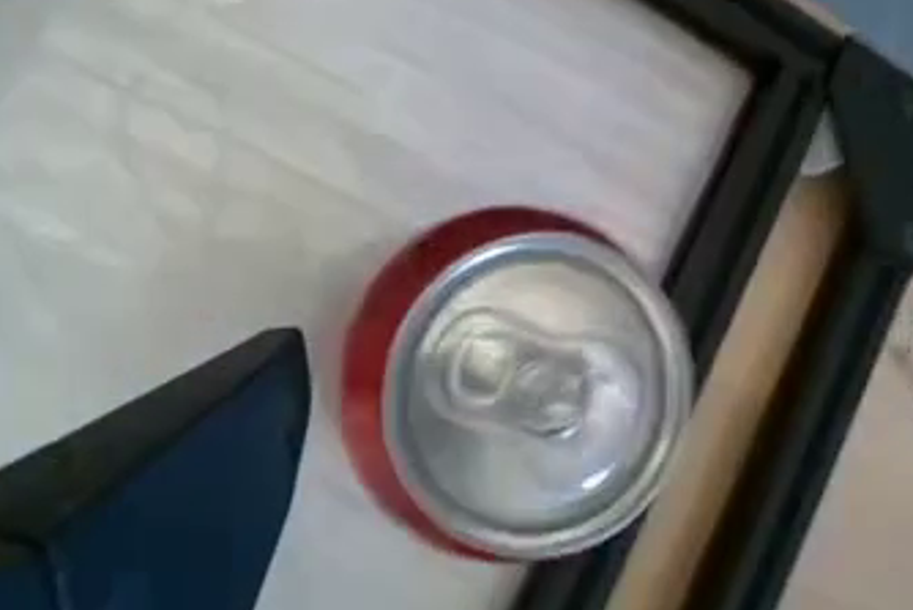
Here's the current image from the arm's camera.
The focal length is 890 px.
Q1. quick check: the red can at 518,389 left or right of the tool tip
A1. left

Q2. What is the remaining forward travel for the fingers to reach the red can at 518,389 (millimeters)? Digits only.
A2. 51

Q3. wrist camera: gripper needs up or down to point at the red can at 518,389?
A3. down

